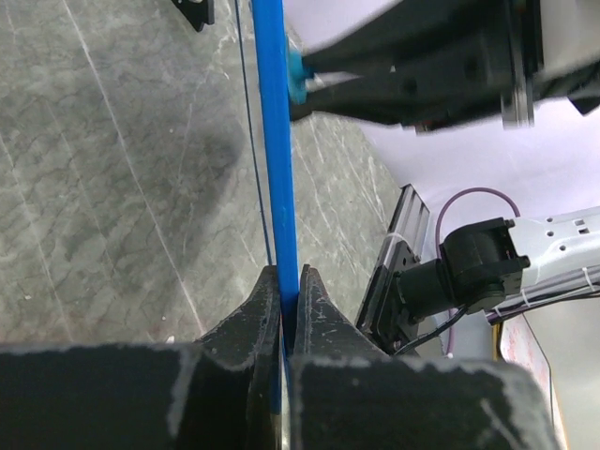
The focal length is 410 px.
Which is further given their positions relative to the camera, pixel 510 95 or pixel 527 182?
pixel 527 182

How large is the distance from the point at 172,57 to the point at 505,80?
30.8 centimetres

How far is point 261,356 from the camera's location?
2.83 inches

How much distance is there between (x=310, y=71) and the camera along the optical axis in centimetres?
21.8

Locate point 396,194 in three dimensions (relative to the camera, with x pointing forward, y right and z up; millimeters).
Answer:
(672, 161, 51)

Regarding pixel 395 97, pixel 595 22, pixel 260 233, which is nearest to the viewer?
pixel 595 22

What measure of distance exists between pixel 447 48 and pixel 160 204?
8.33 inches

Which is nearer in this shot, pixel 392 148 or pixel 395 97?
pixel 395 97

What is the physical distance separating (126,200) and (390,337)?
305 millimetres

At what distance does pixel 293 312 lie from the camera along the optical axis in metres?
0.097

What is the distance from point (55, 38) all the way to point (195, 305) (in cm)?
20.9

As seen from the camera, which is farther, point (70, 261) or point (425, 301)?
point (425, 301)

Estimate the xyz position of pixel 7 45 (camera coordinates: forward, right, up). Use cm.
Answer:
(25.7, -18.2, 11.2)

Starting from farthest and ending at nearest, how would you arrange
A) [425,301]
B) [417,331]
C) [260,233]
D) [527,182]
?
[527,182] → [417,331] → [425,301] → [260,233]

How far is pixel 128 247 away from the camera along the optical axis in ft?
0.859

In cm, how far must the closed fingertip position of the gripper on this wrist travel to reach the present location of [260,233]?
21.9

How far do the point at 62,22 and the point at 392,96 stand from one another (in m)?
0.253

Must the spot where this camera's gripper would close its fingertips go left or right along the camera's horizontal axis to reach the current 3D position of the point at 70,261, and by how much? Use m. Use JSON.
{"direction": "left", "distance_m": 0.128}

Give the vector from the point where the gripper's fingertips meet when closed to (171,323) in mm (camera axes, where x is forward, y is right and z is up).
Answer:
(111, -82, -45)

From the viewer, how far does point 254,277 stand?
0.336m

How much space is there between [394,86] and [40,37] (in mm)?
243

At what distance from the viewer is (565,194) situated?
65.4cm

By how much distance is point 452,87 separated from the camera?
17.4cm

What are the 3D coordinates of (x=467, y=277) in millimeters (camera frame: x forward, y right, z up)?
(416, 175, -54)

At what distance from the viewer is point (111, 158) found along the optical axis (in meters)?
0.279

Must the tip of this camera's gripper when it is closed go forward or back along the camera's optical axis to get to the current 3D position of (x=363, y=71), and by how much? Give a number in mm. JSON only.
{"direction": "forward", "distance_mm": 69}

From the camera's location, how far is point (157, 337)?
0.820 ft
